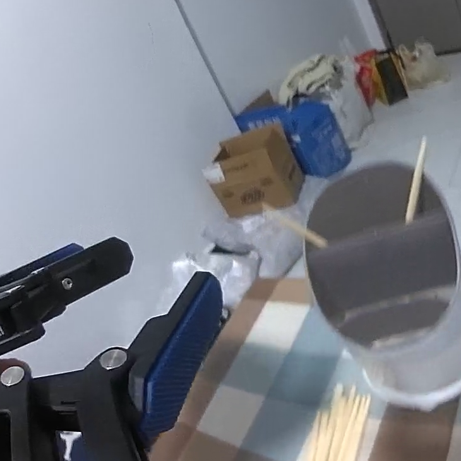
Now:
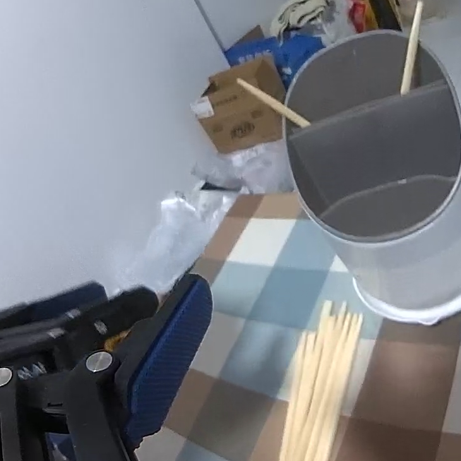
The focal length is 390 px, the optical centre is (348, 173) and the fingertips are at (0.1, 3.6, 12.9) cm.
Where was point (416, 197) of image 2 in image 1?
[418, 315]
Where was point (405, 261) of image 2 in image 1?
[407, 364]
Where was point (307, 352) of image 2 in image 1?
[321, 427]
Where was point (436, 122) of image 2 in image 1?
[436, 247]
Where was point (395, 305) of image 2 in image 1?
[398, 390]
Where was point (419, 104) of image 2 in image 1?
[421, 234]
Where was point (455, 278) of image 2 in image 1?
[451, 371]
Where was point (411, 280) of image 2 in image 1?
[412, 376]
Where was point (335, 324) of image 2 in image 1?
[346, 404]
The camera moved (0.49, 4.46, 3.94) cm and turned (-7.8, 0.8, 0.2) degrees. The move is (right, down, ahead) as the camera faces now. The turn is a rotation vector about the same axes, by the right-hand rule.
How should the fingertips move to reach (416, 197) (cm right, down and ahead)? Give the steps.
In image 1: (418, 315)
Lens distortion: too large to triangulate
Depth by eye: about 21.8 cm
Right of the camera = (x - centre x) * depth / focal length = (416 - 348) * 21.8 / 390 = 3.8 cm
Down from the camera = (y - centre y) * depth / focal length = (197 - 173) * 21.8 / 390 = 1.3 cm
Offset = (right, down, depth) - fingertips = (3.8, 1.3, 21.8) - (0.1, 3.6, 12.9) = (3.7, -2.3, 8.9) cm
Would closing now pinch that exact spot? no
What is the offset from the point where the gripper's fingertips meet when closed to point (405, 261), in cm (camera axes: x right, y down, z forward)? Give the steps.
In image 1: (407, 364)
Lens distortion: too large to triangulate
Depth by eye: about 21.7 cm
Right of the camera = (x - centre x) * depth / focal length = (405 - 348) * 21.7 / 390 = 3.2 cm
Down from the camera = (y - centre y) * depth / focal length = (261 - 173) * 21.7 / 390 = 4.9 cm
Offset = (right, down, depth) - fingertips = (3.2, 4.9, 21.7) - (0.1, 3.6, 12.9) = (3.1, 1.3, 8.8) cm
Would closing now pinch that exact spot? no
